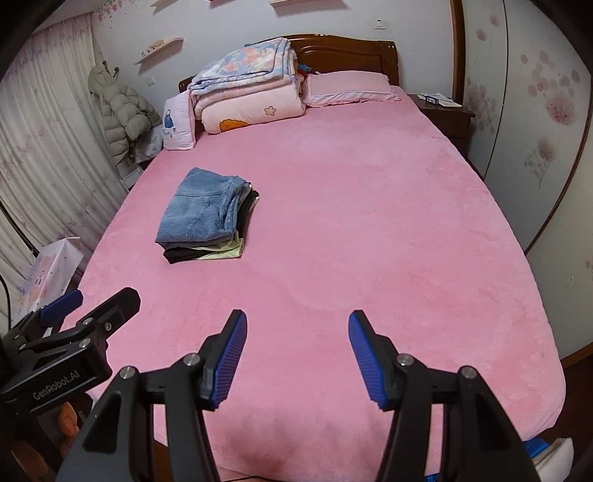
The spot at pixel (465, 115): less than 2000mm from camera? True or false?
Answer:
True
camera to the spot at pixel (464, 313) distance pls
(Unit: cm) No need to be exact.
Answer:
It's about 38cm away.
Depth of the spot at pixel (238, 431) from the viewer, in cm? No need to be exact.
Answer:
Roughly 32cm.
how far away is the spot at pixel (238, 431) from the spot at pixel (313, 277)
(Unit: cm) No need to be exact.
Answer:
Close to 38cm.
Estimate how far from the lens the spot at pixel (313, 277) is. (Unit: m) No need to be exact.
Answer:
Maybe 0.53m.
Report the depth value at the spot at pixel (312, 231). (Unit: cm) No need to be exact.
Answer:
Approximately 62cm.
